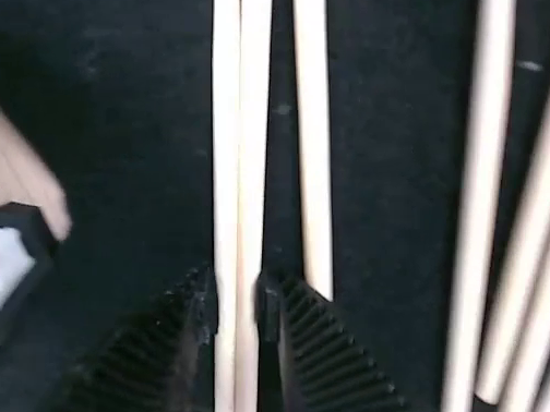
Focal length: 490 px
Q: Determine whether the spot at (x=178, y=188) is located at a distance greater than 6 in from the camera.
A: no
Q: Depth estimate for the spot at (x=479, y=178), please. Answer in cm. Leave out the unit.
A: 11.5
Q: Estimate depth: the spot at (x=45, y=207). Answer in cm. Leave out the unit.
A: 12.1
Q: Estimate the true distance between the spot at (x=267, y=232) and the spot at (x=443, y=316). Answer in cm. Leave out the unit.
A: 5.2
